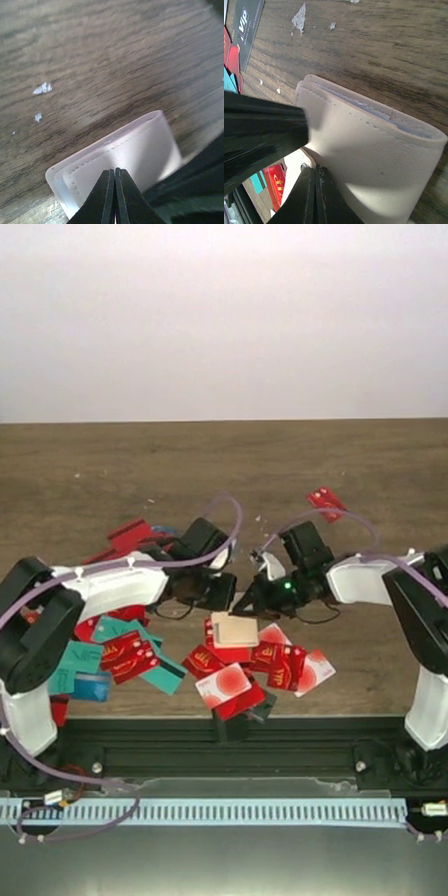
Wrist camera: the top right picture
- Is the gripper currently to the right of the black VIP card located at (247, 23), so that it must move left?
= yes
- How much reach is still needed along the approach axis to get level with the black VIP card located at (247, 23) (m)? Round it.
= 0.12
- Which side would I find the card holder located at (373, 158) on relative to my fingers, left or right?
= right
